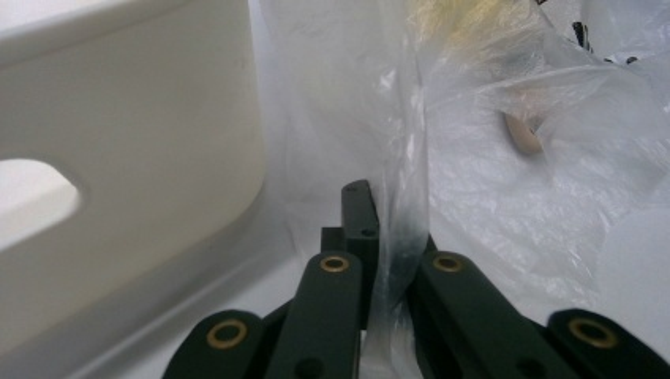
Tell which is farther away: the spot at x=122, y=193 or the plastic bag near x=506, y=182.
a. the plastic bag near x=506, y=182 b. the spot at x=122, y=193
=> a
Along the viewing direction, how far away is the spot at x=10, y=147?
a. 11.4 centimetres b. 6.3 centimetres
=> b
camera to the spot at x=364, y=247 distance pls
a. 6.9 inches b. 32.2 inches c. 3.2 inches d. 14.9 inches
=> c
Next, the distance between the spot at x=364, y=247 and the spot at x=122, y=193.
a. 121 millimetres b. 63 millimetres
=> b
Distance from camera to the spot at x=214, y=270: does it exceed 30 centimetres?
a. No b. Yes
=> a
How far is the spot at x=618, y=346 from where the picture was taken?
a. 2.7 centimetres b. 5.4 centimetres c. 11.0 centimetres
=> b
